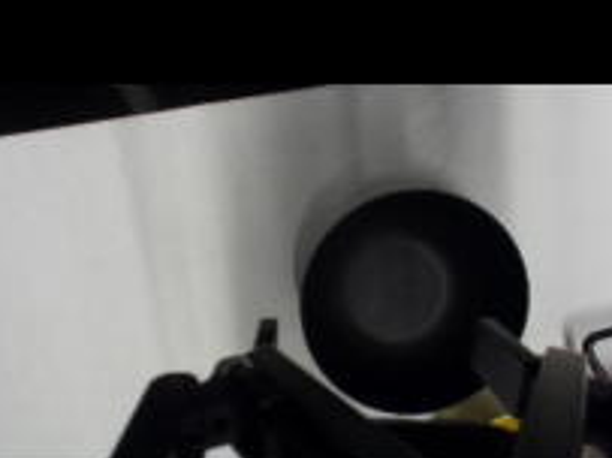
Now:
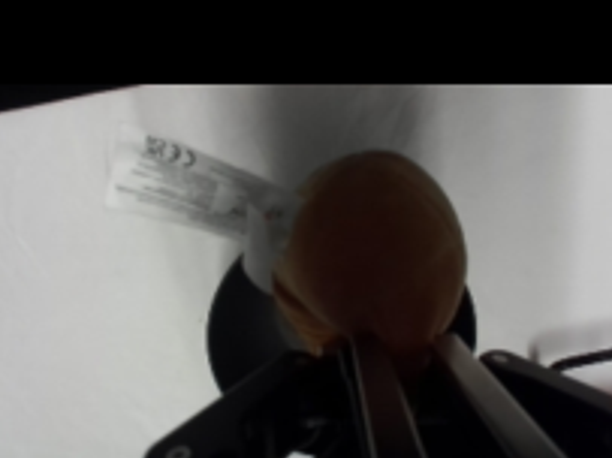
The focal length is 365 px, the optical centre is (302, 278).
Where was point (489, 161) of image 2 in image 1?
[521, 165]
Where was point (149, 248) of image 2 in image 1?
[234, 234]
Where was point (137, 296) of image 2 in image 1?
[219, 277]
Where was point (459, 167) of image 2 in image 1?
[497, 169]
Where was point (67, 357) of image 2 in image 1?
[149, 334]
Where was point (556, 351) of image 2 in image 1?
[585, 329]
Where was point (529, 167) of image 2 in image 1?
[552, 170]
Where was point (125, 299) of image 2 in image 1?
[208, 280]
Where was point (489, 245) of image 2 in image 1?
[524, 235]
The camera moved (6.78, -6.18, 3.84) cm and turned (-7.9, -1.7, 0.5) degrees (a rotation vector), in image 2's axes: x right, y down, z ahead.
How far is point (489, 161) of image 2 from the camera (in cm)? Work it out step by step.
Same point in image 1: (521, 165)
Lens distortion: small
With the camera's turn undone = (521, 165) rotated by (7.9, 1.7, -0.5) degrees = (548, 102)
Parallax in x = 548 - 489 = 59 px
Pixels from centre = 548 - 302 = 246 px
Depth = (focal length * move right - pixels from centre * move ahead) / parallax = (365 * 6.78 - 246 * 3.84) / 59 = (2474.7 - 944.64) / 59 = 1530.06 / 59 = 25.9 cm
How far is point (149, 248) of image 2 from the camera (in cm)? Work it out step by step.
Same point in image 1: (234, 234)
Lens distortion: small
With the camera's turn undone = (234, 234) rotated by (7.9, 1.7, -0.5) degrees = (243, 183)
Parallax in x = 243 - 149 = 94 px
Pixels from centre = 243 - 302 = -59 px
Depth = (focal length * move right - pixels from centre * move ahead) / parallax = (365 * 6.78 - (-59) * 3.84) / 94 = (2474.7 - (-226.56)) / 94 = 2701.26 / 94 = 28.7 cm
